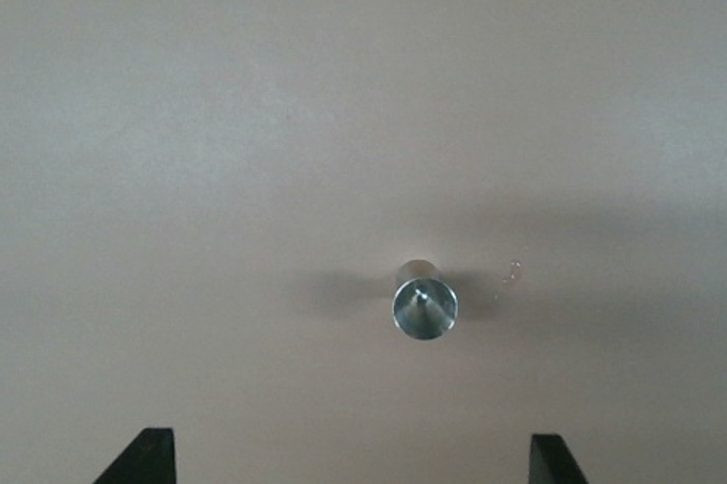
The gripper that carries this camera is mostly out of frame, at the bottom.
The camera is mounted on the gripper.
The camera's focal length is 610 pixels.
> If I wanted my jaws lined up with the small shiny steel hourglass-shaped jigger at <425, 305>, how far would I slide sideways? Roughly is fine. Say it as you would aloud.
Right thirty-six millimetres.
> How far should I advance the hand so its fingertips are level with the small shiny steel hourglass-shaped jigger at <425, 305>? Roughly is fine. Say it as you would aloud.
Two hundred eighty-five millimetres.
